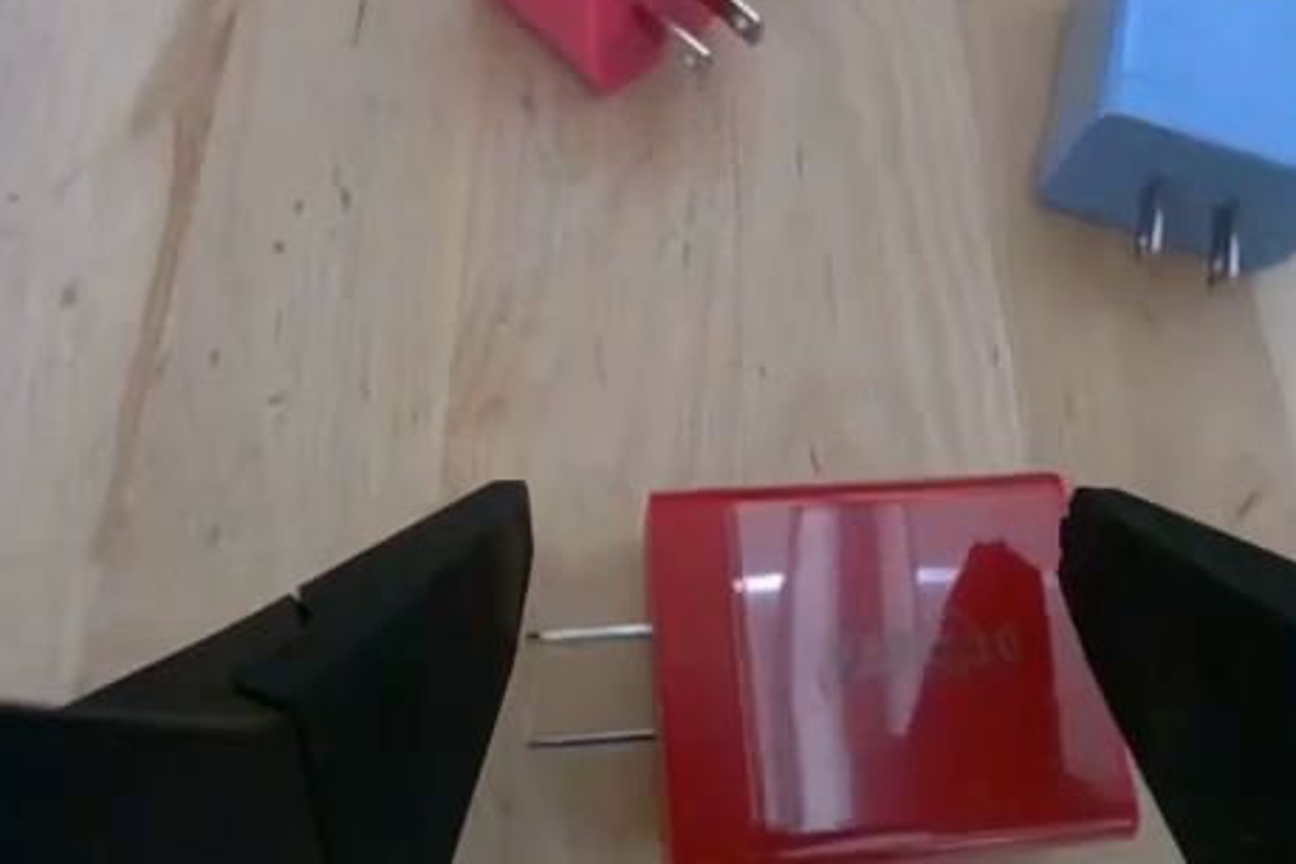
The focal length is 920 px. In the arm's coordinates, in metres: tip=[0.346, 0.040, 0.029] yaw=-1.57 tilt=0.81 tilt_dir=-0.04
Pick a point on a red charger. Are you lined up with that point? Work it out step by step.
Red charger: pixel (890, 656)
Going straight down, the gripper lands at: (780, 533)
Offset right in the image ≈ 0.013 m
Offset up in the image ≈ -0.016 m
Image right, in the arm's axes = (cos(yaw), sin(yaw)) = (cos(-1.57), sin(-1.57)) = (0.001, -1.000)
Image up, in the arm's axes = (-sin(yaw), cos(yaw)) = (1.000, 0.001)
Move = offset right * image right + offset up * image up = 0.013 * (0.001, -1.000) + (-0.016) * (1.000, 0.001) = (-0.016, -0.013) m
New position = tip + move = (0.346, 0.040) + (-0.016, -0.013) = (0.330, 0.027) m
Distance to move = sqrt((-0.016)^2 + (-0.013)^2) = 0.021 m
Lined up (within 0.02 m)? 0.021 >= 0.02, so no
